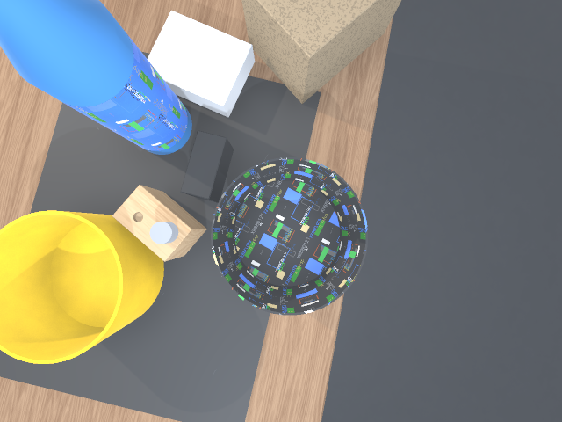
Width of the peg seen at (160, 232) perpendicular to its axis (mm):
19 mm
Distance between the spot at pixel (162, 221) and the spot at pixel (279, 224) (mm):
118 mm
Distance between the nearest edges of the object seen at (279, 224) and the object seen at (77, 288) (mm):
77 mm
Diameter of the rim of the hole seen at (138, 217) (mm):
9 mm
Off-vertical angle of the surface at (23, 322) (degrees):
0 deg
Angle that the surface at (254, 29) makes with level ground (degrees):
90 deg
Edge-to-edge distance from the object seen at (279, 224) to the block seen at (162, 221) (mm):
27 mm
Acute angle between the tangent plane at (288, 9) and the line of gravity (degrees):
90 deg
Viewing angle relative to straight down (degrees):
4 deg
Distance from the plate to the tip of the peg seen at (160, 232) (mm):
15 mm
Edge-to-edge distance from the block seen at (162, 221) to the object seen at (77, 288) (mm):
4 mm
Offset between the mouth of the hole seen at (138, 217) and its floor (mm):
4 mm
